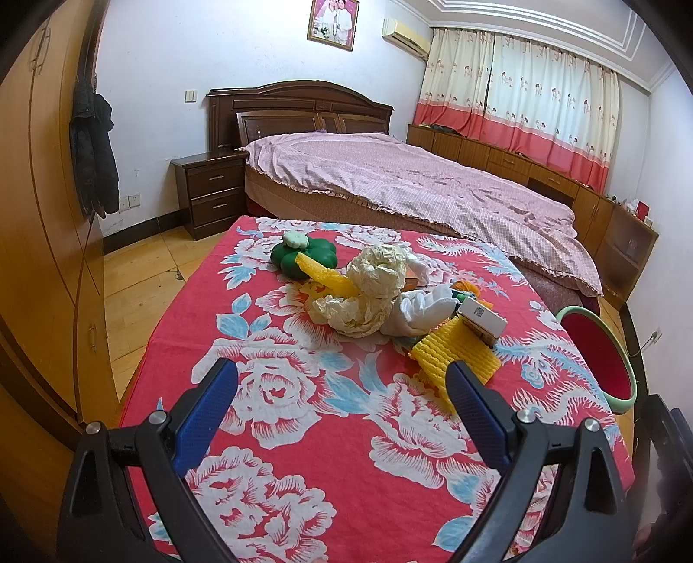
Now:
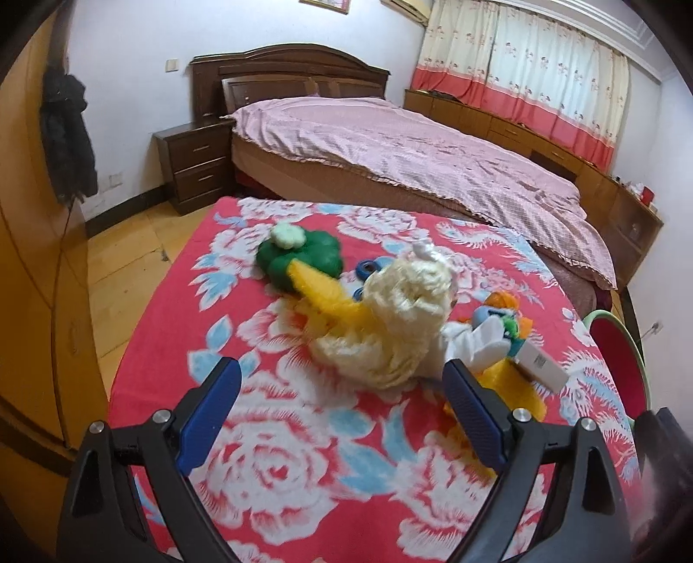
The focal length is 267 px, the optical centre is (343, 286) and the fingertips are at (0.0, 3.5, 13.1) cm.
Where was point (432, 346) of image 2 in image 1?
[396, 305]
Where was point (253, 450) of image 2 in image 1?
[260, 377]
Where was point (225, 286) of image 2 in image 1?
[246, 275]
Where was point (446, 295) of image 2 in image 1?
[401, 264]
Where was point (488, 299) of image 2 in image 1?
[452, 285]
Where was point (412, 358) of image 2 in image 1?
[380, 312]
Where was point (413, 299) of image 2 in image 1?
[376, 265]
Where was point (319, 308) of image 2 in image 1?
[317, 282]
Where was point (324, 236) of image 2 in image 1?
[324, 242]
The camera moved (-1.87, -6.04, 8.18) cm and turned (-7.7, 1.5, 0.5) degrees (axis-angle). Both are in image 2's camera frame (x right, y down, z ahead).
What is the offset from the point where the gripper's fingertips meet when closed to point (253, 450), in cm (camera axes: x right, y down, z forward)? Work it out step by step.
Same point in image 1: (260, 377)
Lens distortion: too large to triangulate
Estimated depth ≈ 15.1 cm
Right of the camera ≈ -6.2 cm
Down from the camera ≈ 11.3 cm
From the fingertips = (right, down, depth) − fingertips = (-6.2, 11.3, 15.1) − (0.0, 3.5, 13.1) = (-6.2, 7.8, 2.0) cm
Between the fingers? no
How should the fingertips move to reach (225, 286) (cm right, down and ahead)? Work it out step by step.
Same point in image 1: (246, 275)
Lens distortion: small
Without the rotation = (246, 275) rotated by (7.7, -1.5, -0.5) degrees = (236, 239)
Disparity in y = 239 − 286 = -47 px
Pixels from centre = 239 − 286 = -47 px
Depth = (focal length × move down − pixels from centre × move ahead) / disparity = (267 × (-6.04) − (-47) × 8.18) / (-47) = (-1612.68 − (-384.46)) / (-47) = -1228.22 / (-47) = 26.1 cm
Right of the camera ≈ -12.5 cm
Down from the camera ≈ -0.1 cm
From the fingertips = (right, down, depth) − fingertips = (-12.5, -0.1, 26.1) − (0.0, 3.5, 13.1) = (-12.5, -3.6, 13.0) cm
Between the fingers? no
